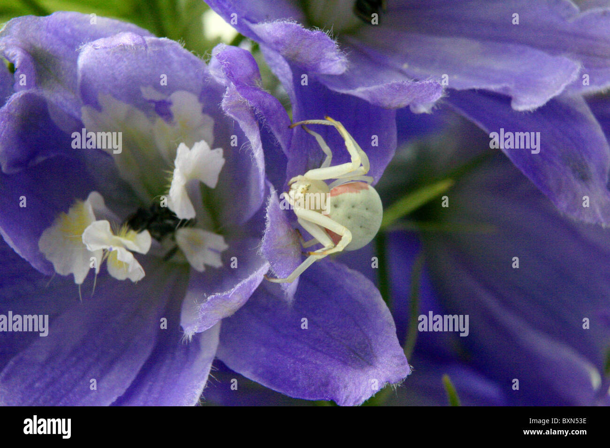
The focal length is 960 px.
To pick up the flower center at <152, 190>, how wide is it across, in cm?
1.7 cm
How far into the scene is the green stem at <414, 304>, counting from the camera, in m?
0.108 m
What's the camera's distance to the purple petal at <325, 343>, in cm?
9.1 cm
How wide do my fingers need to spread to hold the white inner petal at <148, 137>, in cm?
1.3 cm
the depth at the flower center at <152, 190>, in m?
0.102 m
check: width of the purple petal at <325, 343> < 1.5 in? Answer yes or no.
Yes
